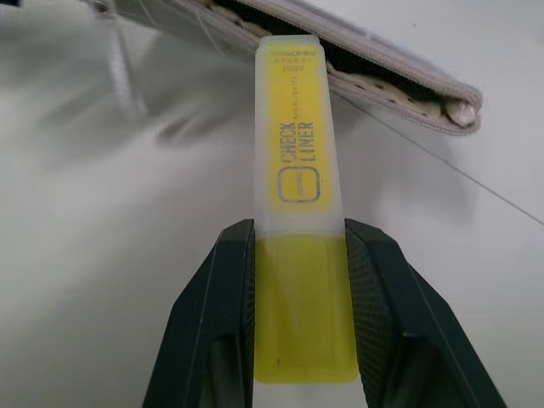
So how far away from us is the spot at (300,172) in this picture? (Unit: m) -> 0.097 m
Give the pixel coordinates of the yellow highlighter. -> (297,170)
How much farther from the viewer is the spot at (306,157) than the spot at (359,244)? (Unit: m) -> 0.021 m
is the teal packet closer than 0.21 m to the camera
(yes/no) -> no teal packet in view
